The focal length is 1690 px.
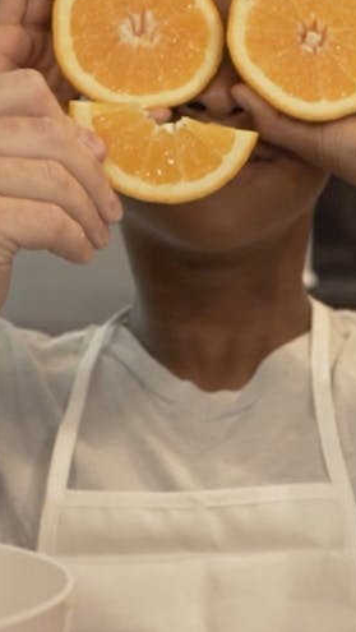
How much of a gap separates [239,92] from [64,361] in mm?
267

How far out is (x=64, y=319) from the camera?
2461 mm

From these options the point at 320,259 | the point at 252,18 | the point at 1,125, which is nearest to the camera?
the point at 1,125

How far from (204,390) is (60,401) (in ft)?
0.35

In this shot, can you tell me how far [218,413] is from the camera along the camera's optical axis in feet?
3.99

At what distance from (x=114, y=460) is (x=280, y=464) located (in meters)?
0.12

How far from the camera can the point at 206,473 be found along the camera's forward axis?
1195mm

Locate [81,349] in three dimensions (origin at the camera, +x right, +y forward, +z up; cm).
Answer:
(-7, 128, -2)

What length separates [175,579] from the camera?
1142mm

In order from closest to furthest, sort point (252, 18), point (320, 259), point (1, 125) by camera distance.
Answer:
point (1, 125)
point (252, 18)
point (320, 259)

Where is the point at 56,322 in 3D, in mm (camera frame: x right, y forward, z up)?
(-176, 2461, -9)

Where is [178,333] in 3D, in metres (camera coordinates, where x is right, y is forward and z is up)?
(0.00, 1.25, -0.01)

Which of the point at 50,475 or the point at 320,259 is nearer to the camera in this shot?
the point at 50,475

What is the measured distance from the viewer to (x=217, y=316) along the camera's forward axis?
124 cm

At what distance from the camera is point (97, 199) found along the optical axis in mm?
963

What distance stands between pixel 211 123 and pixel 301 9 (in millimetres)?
99

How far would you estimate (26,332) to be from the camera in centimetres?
131

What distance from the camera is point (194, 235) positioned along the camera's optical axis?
1152 millimetres

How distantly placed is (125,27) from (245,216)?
152mm

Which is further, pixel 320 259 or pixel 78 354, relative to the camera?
pixel 320 259

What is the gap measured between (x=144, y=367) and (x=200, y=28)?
26 centimetres

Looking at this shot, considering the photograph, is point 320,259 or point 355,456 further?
point 320,259

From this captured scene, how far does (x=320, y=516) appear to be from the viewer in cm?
116
